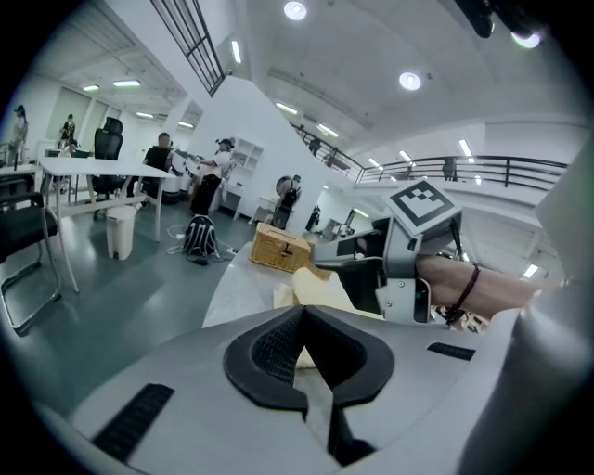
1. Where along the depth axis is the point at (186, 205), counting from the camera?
254.4 centimetres
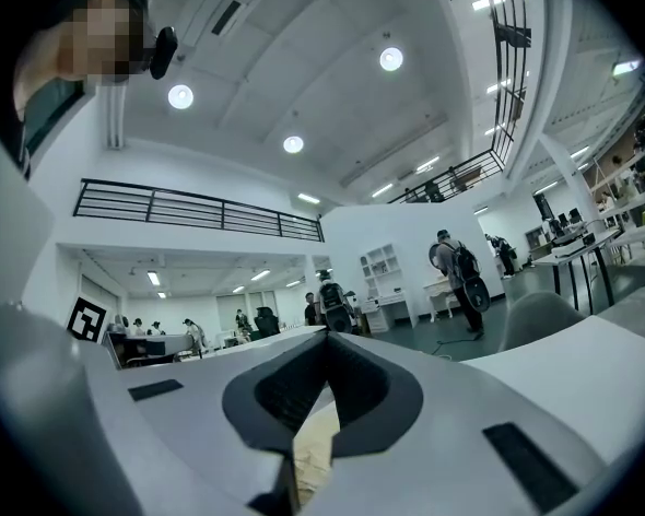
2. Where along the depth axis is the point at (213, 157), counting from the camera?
350.6 centimetres
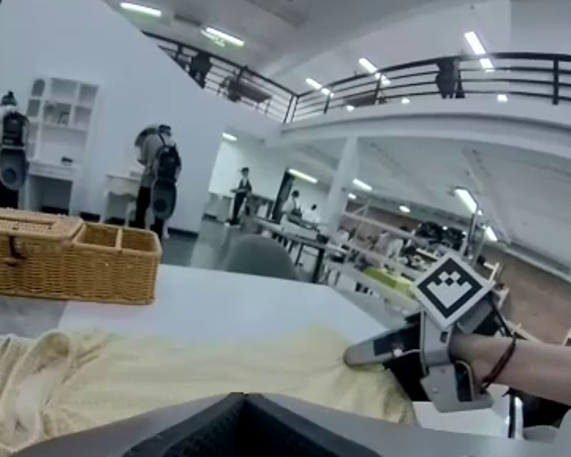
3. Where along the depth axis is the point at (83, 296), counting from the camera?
26.2 centimetres
